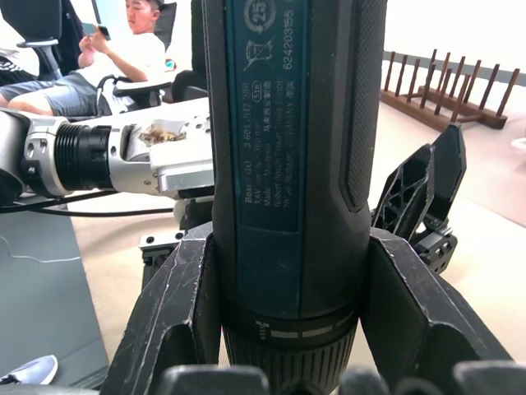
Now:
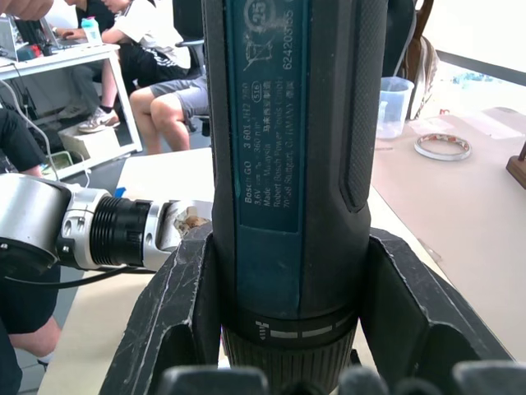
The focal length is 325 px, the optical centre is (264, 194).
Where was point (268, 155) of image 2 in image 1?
moved
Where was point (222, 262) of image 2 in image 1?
on the gripper
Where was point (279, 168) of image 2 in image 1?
moved
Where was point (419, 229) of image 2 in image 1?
hidden
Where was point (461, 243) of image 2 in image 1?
hidden
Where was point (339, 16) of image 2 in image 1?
on the gripper
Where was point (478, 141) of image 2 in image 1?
hidden
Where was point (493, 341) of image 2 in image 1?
on the gripper
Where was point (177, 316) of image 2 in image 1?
on the gripper
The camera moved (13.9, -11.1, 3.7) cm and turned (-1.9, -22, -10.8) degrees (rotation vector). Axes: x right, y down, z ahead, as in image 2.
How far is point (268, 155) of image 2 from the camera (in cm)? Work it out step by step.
In image 1: it moved, so can't triangulate
Depth by eye ≈ 6.2 cm
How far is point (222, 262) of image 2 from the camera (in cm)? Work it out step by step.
In image 1: it moves with the camera, so can't triangulate
Depth by eye ≈ 7.5 cm
